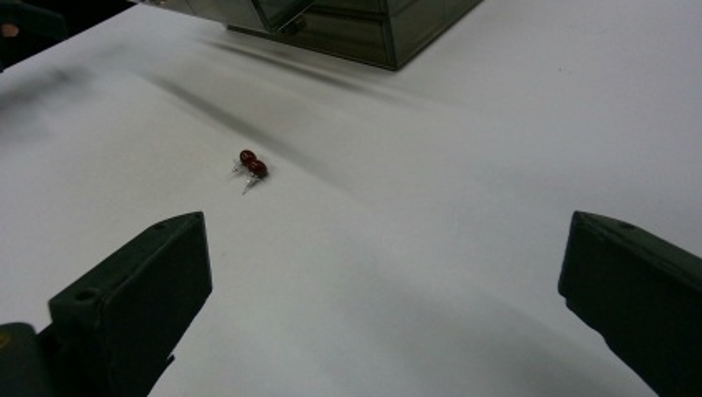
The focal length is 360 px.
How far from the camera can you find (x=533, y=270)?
130 mm

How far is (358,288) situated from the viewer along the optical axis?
143 millimetres

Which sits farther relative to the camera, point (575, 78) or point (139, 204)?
point (139, 204)

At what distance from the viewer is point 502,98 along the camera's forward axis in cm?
19.7

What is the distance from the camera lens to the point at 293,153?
21.0 cm

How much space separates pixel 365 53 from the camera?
9.86 inches

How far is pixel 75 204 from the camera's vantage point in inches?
9.19

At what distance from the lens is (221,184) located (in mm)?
208

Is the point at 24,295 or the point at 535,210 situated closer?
the point at 535,210

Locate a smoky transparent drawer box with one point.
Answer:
(365,28)

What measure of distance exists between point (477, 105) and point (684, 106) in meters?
0.090

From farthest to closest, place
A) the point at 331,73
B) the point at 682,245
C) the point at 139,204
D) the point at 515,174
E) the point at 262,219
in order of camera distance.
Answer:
the point at 331,73
the point at 139,204
the point at 262,219
the point at 515,174
the point at 682,245

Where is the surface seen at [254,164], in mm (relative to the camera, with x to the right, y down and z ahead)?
(-53, -19, 200)

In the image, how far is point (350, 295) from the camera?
0.141m

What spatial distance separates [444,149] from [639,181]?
81 mm

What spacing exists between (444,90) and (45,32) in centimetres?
40.8

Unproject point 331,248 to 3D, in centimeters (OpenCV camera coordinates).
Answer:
(-0.8, 2.2, 15.8)

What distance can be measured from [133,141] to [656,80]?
32.9 centimetres
